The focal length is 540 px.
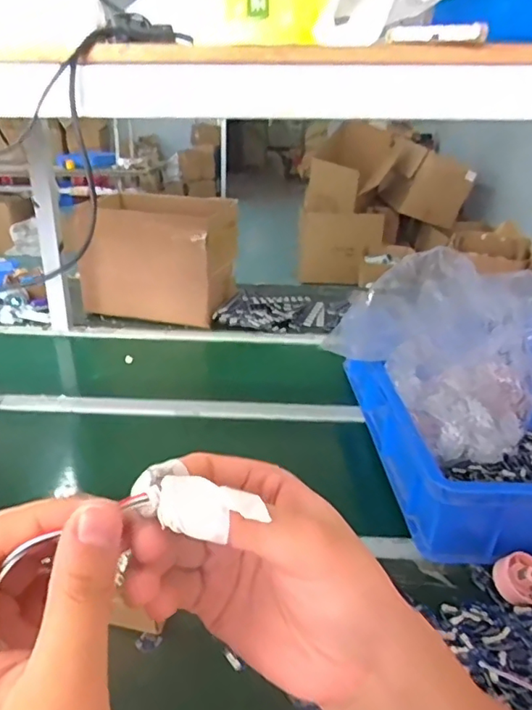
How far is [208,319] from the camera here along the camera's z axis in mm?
1368

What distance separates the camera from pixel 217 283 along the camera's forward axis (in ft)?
5.065

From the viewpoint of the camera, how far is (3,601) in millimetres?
182

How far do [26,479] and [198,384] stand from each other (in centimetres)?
48.2

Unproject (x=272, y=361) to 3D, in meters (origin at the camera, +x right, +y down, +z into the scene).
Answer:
(0.014, 0.017, 1.296)

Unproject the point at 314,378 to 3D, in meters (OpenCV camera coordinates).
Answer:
(0.109, 0.056, 1.264)

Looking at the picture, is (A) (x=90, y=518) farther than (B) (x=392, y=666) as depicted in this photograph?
No

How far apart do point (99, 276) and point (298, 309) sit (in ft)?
1.720

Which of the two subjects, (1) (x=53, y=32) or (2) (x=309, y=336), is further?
(2) (x=309, y=336)

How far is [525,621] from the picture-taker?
582 millimetres

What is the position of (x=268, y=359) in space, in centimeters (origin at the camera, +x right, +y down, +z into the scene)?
(0.4, 1.2, 129.8)

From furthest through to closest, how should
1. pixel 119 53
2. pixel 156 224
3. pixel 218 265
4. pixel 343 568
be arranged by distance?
pixel 218 265
pixel 156 224
pixel 119 53
pixel 343 568

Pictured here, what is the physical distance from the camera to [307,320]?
4.883 feet

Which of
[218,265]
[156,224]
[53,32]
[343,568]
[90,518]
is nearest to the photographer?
[90,518]

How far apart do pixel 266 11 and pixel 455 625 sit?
0.655m

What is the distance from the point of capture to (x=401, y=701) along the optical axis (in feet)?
0.681

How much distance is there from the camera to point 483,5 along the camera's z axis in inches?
28.21

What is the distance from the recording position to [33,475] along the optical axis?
1037mm

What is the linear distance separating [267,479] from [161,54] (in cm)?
42.3

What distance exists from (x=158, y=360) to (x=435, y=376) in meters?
0.721

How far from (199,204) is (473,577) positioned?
3.749ft

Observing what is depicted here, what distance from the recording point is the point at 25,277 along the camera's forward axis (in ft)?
5.097

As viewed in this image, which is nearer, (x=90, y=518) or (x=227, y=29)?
(x=90, y=518)
